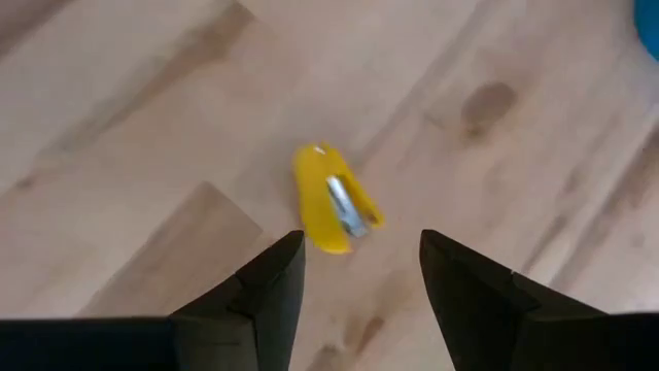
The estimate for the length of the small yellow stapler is 0.04 metres.
